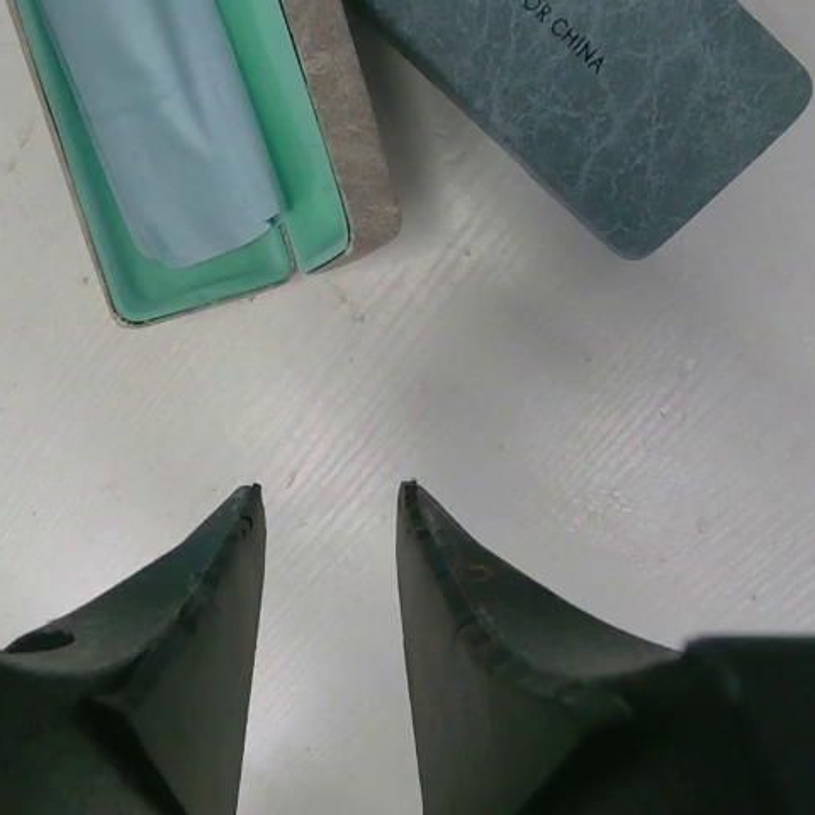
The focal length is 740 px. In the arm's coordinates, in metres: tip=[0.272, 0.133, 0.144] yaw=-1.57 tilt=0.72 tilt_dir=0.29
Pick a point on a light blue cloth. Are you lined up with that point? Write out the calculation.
Light blue cloth: at (165, 119)
Spot straight below the gripper: (417, 386)
Error right in the picture ≈ -0.090 m
Error up in the picture ≈ 0.095 m
Picture right, in the arm's axes = (cos(yaw), sin(yaw)) = (cos(-1.57), sin(-1.57)) = (0.001, -1.000)
Picture up, in the arm's axes = (-sin(yaw), cos(yaw)) = (1.000, 0.001)
Move = error right × picture right + error up × picture up = -0.090 × (0.001, -1.000) + 0.095 × (1.000, 0.001) = (0.095, 0.090) m
Target = tip + move = (0.272, 0.133) + (0.095, 0.090) = (0.367, 0.223) m
Distance to move = √(0.095² + 0.090²) = 0.131 m
Lined up (within 0.02 m)? 0.131 ≥ 0.02, so no
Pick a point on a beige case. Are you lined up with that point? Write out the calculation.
Beige case: at (348, 138)
Spot straight below the gripper: (417, 386)
Error right in the picture ≈ -0.010 m
Error up in the picture ≈ 0.077 m
Picture right, in the arm's axes = (cos(yaw), sin(yaw)) = (cos(-1.57), sin(-1.57)) = (0.001, -1.000)
Picture up, in the arm's axes = (-sin(yaw), cos(yaw)) = (1.000, 0.001)
Move = error right × picture right + error up × picture up = -0.010 × (0.001, -1.000) + 0.077 × (1.000, 0.001) = (0.077, 0.010) m
Target = tip + move = (0.272, 0.133) + (0.077, 0.010) = (0.349, 0.143) m
Distance to move = √(0.077² + 0.010²) = 0.078 m
Lined up (within 0.02 m)? 0.078 ≥ 0.02, so no
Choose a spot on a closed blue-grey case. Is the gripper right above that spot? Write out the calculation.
Closed blue-grey case: at (600, 87)
Spot straight below the gripper: (417, 386)
Error right in the picture ≈ 0.055 m
Error up in the picture ≈ 0.093 m
Picture right, in the arm's axes = (cos(yaw), sin(yaw)) = (cos(-1.57), sin(-1.57)) = (0.001, -1.000)
Picture up, in the arm's axes = (-sin(yaw), cos(yaw)) = (1.000, 0.001)
Move = error right × picture right + error up × picture up = 0.055 × (0.001, -1.000) + 0.093 × (1.000, 0.001) = (0.093, -0.055) m
Target = tip + move = (0.272, 0.133) + (0.093, -0.055) = (0.365, 0.078) m
Distance to move = √(0.093² + (-0.055)²) = 0.108 m
Lined up (within 0.02 m)? 0.108 ≥ 0.02, so no
